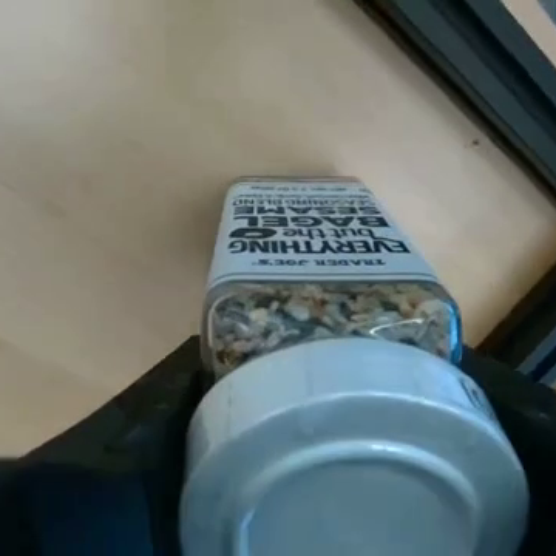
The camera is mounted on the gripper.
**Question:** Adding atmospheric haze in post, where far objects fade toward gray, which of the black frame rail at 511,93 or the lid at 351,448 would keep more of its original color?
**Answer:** the lid

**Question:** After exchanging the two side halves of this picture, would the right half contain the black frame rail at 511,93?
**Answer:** no

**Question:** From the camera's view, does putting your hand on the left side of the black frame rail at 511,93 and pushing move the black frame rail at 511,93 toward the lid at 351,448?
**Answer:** no

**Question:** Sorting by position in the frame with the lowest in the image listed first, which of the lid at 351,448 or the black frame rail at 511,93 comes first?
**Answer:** the lid

